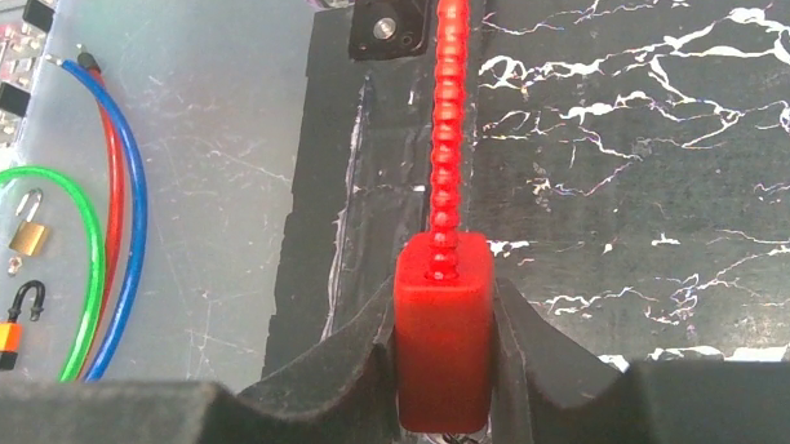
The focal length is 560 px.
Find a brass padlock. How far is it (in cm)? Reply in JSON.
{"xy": [31, 232], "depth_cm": 55.4}
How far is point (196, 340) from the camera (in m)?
0.45
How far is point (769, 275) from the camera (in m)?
0.32
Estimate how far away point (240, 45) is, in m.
0.53
